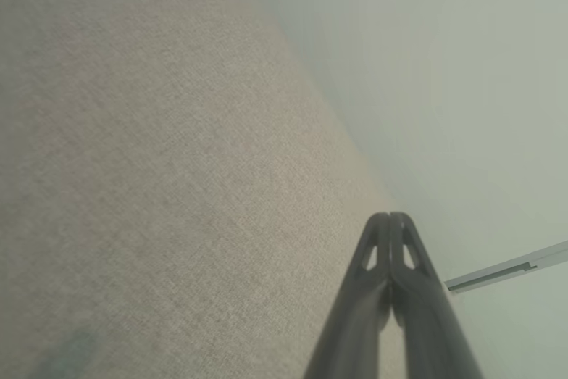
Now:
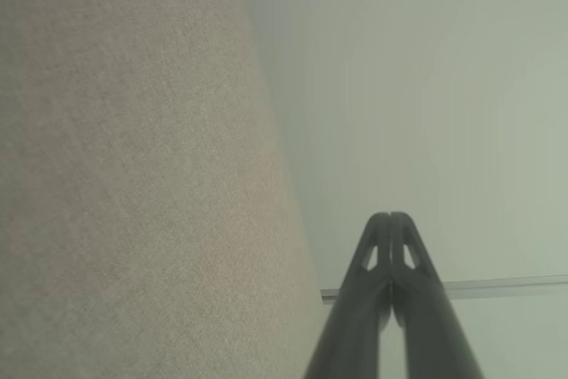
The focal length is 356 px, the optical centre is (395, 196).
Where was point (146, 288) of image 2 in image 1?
[283, 288]
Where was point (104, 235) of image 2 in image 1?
[240, 253]
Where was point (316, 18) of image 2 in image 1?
[356, 32]
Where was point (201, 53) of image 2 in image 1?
[267, 96]
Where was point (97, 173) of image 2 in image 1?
[220, 208]
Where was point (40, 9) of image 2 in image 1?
[145, 103]
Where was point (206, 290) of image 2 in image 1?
[331, 285]
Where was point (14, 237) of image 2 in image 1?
[179, 265]
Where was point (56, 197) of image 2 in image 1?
[198, 232]
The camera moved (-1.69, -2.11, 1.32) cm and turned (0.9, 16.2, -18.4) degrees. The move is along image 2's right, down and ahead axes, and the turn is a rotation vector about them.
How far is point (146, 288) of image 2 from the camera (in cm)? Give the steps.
Match in image 1: (283, 288)
Lens distortion: small
Without the rotation = (283, 288) rotated by (-0.9, -16.2, 18.4) degrees = (129, 245)
Disparity in y = 245 - 288 = -43 px
Pixels from centre = 245 - 196 = 49 px
Depth = (focal length · move down - pixels from centre · move ahead) / disparity = (356 · (-2.11) - 49 · 1.32) / (-43) = (-751.16 - 64.68) / (-43) = -815.84 / (-43) = 19.0 cm
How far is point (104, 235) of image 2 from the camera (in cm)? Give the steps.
Match in image 1: (240, 253)
Lens distortion: too large to triangulate
Depth by eye ≈ 16.0 cm
